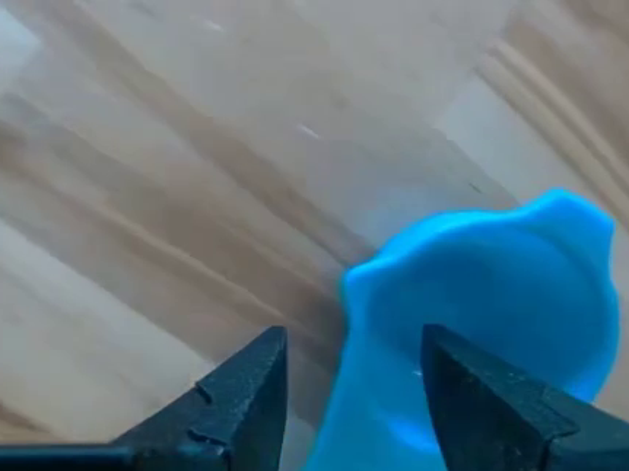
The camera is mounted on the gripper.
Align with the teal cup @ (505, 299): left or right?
Right.

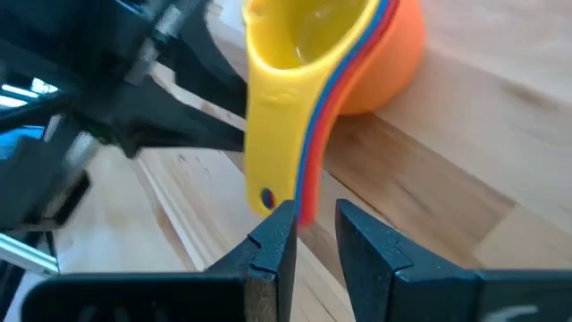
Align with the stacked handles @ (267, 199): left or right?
Left.

